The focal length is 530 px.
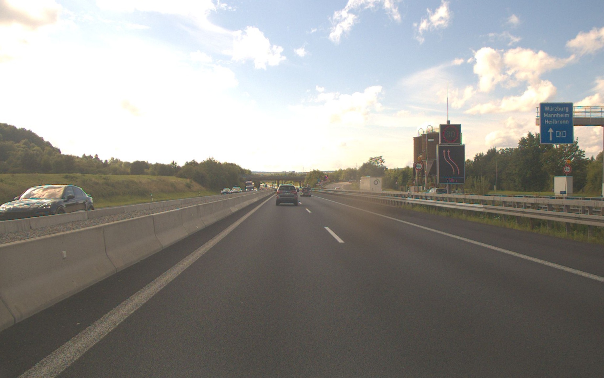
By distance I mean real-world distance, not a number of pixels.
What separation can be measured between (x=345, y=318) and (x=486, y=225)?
1683cm

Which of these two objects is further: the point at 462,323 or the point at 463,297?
the point at 463,297

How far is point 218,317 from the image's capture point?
6.30 m

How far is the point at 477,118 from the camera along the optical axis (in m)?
34.5

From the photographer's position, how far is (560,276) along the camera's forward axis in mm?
9258

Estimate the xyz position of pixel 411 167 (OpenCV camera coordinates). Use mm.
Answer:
(9535, -1811, 46367)

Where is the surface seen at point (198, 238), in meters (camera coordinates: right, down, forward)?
(-3.07, 1.40, 15.71)

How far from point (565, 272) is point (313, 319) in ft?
19.4

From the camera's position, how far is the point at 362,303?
7164 mm

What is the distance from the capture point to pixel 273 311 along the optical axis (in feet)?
21.6

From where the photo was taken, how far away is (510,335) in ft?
18.1

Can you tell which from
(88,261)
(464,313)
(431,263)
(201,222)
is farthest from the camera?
(201,222)

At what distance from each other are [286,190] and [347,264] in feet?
106

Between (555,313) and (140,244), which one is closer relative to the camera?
(555,313)

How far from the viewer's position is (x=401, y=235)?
56.0 ft

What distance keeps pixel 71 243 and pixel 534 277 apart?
7618mm

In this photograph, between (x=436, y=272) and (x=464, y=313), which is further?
(x=436, y=272)

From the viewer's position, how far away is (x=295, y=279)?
8949mm

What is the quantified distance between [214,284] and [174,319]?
7.61 feet

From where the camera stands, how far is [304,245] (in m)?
14.2

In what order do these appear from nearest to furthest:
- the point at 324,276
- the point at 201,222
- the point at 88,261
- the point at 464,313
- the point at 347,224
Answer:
the point at 464,313, the point at 88,261, the point at 324,276, the point at 201,222, the point at 347,224

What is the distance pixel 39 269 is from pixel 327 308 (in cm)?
368

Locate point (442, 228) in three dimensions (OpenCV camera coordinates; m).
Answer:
(5.28, 1.41, 19.92)
